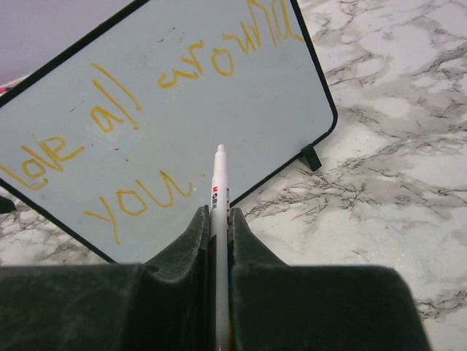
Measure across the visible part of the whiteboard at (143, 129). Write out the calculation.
Physical size ~ 29.5 cm
Opposite edges: (34, 207), (301, 17)
Size in the image = sqrt((301 - 34)**2 + (207 - 17)**2) = 328 px
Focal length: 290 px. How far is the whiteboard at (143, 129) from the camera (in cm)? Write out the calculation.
Distance = focal length * physical size / size in the image = 290 * 29.5 / 328 = 26.1 cm
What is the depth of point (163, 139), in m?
0.264
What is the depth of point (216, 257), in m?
0.116
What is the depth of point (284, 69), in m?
0.274
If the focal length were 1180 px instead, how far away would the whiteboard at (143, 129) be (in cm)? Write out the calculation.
Distance = focal length * physical size / size in the image = 1180 * 29.5 / 328 = 106.1 cm
